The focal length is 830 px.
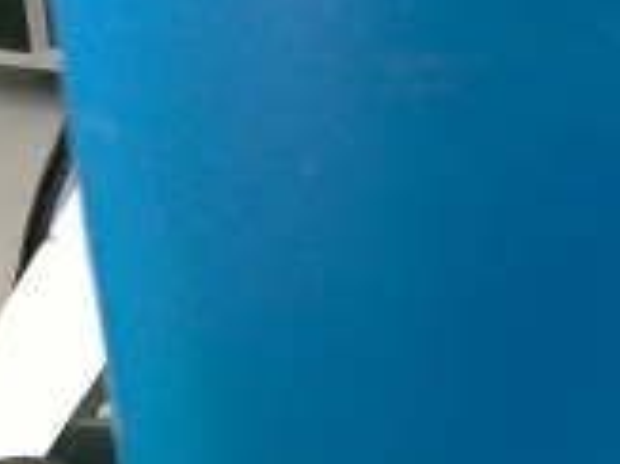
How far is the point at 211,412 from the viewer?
54 mm

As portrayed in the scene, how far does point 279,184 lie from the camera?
4.7cm

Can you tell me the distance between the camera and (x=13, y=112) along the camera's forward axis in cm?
218.0

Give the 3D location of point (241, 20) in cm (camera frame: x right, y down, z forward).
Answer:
(-0.3, -1.1, 4.4)

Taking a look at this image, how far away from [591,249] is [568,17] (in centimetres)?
1.2

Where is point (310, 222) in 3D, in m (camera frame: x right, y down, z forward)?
(0.000, 0.000, 0.047)

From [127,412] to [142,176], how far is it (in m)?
0.018

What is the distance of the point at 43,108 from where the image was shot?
7.238ft

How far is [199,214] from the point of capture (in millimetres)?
49

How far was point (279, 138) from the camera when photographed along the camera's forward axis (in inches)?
1.80

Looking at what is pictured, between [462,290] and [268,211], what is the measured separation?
0.039 feet

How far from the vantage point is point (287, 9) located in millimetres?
43

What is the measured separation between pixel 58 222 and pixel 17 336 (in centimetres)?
9.2

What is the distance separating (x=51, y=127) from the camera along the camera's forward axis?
212.5cm

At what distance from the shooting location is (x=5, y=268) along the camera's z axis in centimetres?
160.2

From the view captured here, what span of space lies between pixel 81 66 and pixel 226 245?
0.044 ft

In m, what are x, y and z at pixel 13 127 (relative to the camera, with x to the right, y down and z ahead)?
(-0.737, -0.257, 2.110)
